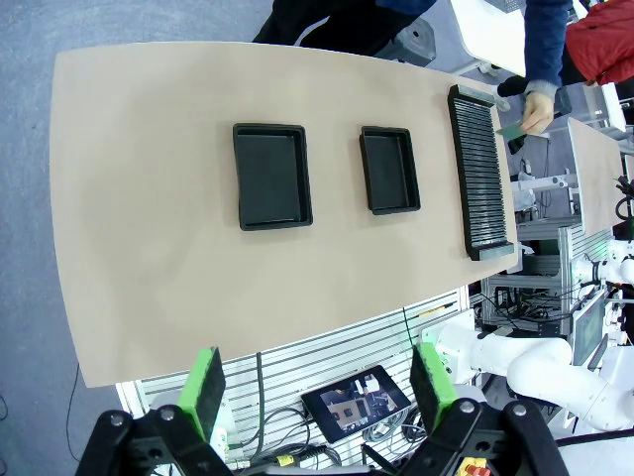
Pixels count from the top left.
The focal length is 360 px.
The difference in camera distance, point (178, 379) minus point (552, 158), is -2291 mm.
